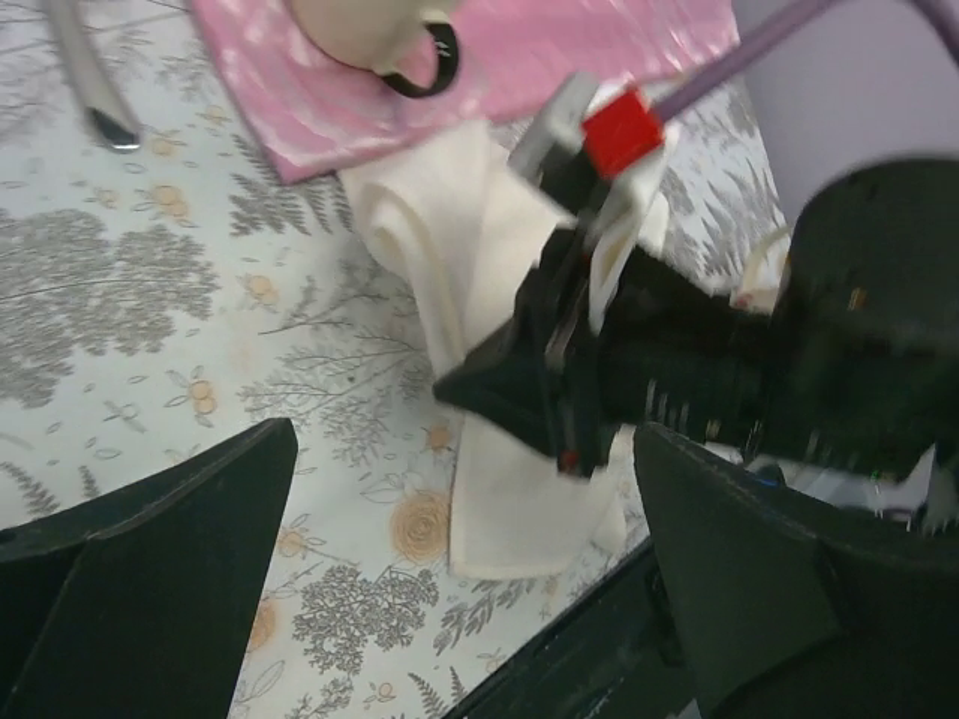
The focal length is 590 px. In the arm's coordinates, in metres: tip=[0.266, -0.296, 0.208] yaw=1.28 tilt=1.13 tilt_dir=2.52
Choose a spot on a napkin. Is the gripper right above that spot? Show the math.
Napkin: pixel (447, 217)
Going straight down, the gripper lands at: (261, 441)
Gap right in the picture ≈ 0.066 m
Gap up in the picture ≈ 0.112 m
Picture right, in the arm's axes = (cos(yaw), sin(yaw)) = (cos(1.28), sin(1.28)) = (0.287, 0.958)
Picture up, in the arm's axes = (-sin(yaw), cos(yaw)) = (-0.958, 0.287)
Move = gap right * picture right + gap up * picture up = 0.066 * (0.287, 0.958) + 0.112 * (-0.958, 0.287) = (-0.088, 0.095) m
Goal = tip + move = (0.266, -0.296) + (-0.088, 0.095) = (0.178, -0.201) m
Length of the move = sqrt((-0.088)^2 + 0.095^2) = 0.129 m
Lined up (within 0.02 m)? 0.129 >= 0.02, so no
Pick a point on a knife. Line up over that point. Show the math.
Knife: pixel (108, 111)
Going straight down, the gripper lands at: (261, 441)
Gap right in the picture ≈ -0.081 m
Gap up in the picture ≈ 0.151 m
Picture right, in the arm's axes = (cos(yaw), sin(yaw)) = (cos(1.28), sin(1.28)) = (0.287, 0.958)
Picture up, in the arm's axes = (-sin(yaw), cos(yaw)) = (-0.958, 0.287)
Move = gap right * picture right + gap up * picture up = -0.081 * (0.287, 0.958) + 0.151 * (-0.958, 0.287) = (-0.168, -0.034) m
Goal = tip + move = (0.266, -0.296) + (-0.168, -0.034) = (0.098, -0.330) m
Length of the move = sqrt((-0.168)^2 + (-0.034)^2) = 0.171 m
Already lined up (within 0.02 m)? 0.171 >= 0.02, so no
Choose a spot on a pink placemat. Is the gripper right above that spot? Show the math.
Pink placemat: pixel (321, 116)
Going straight down, the gripper lands at: (261, 441)
Gap right in the picture ≈ 0.015 m
Gap up in the picture ≈ 0.174 m
Picture right, in the arm's axes = (cos(yaw), sin(yaw)) = (cos(1.28), sin(1.28)) = (0.287, 0.958)
Picture up, in the arm's axes = (-sin(yaw), cos(yaw)) = (-0.958, 0.287)
Move = gap right * picture right + gap up * picture up = 0.015 * (0.287, 0.958) + 0.174 * (-0.958, 0.287) = (-0.162, 0.064) m
Goal = tip + move = (0.266, -0.296) + (-0.162, 0.064) = (0.104, -0.232) m
Length of the move = sqrt((-0.162)^2 + 0.064^2) = 0.174 m
Lined up (within 0.02 m)? 0.174 >= 0.02, so no
